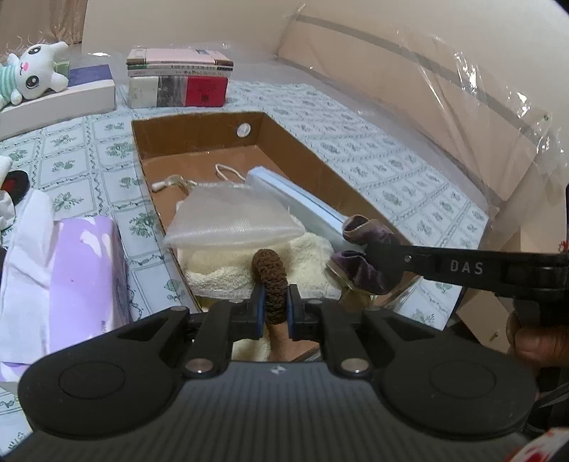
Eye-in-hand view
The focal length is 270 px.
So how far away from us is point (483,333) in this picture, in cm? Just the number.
78
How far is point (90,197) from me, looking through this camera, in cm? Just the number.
26
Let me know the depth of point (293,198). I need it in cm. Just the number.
27
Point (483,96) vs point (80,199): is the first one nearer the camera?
no
